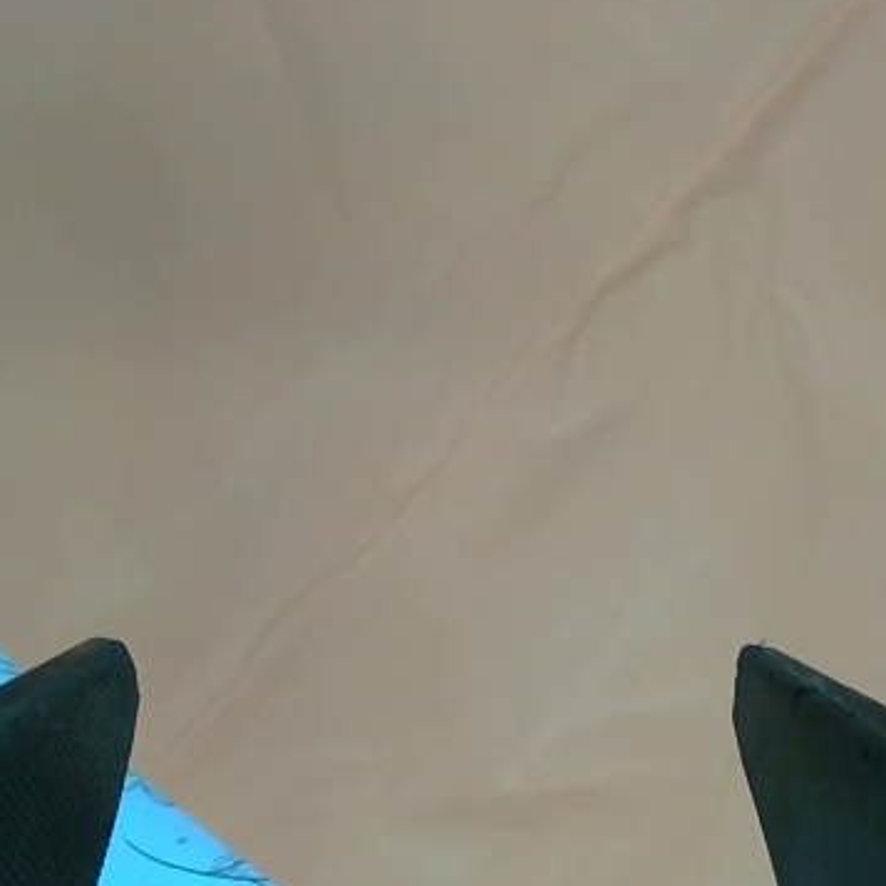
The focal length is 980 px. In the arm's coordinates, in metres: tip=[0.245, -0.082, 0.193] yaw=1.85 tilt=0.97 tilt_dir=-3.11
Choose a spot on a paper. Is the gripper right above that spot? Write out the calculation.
Paper: pixel (445, 341)
Where the gripper would land: (248, 626)
Offset right in the picture ≈ 0.067 m
Offset up in the picture ≈ 0.100 m
Picture right, in the arm's axes = (cos(yaw), sin(yaw)) = (cos(1.85), sin(1.85)) = (-0.276, 0.961)
Picture up, in the arm's axes = (-sin(yaw), cos(yaw)) = (-0.961, -0.276)
Move = offset right × picture right + offset up × picture up = 0.067 × (-0.276, 0.961) + 0.100 × (-0.961, -0.276) = (-0.115, 0.037) m
Goal = tip + move = (0.245, -0.082) + (-0.115, 0.037) = (0.130, -0.045) m
Length of the move = √((-0.115)² + 0.037²) = 0.121 m
Lined up (within 0.02 m)? 0.121 ≥ 0.02, so no
